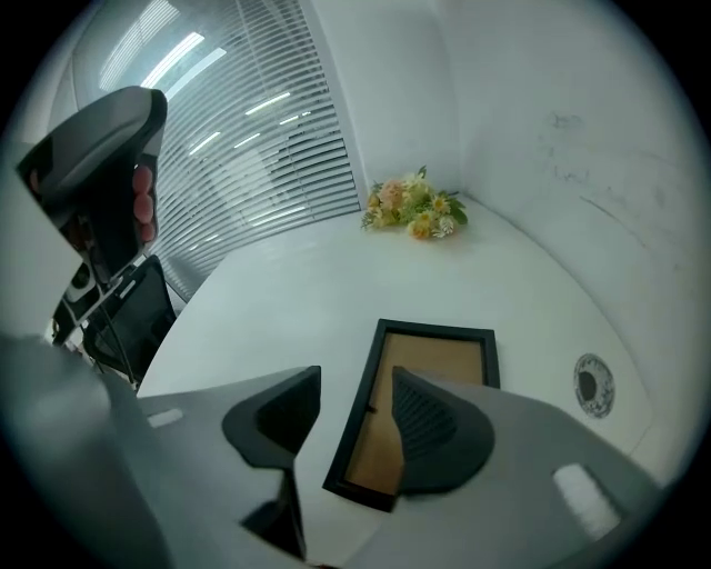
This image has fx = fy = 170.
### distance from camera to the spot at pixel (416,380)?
3.3 inches

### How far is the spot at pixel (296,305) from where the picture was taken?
9.4 inches

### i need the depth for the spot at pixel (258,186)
17.3 inches

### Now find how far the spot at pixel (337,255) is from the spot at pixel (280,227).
13.1 inches

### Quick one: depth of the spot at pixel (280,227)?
20.8 inches

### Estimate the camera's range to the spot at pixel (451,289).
7.4 inches

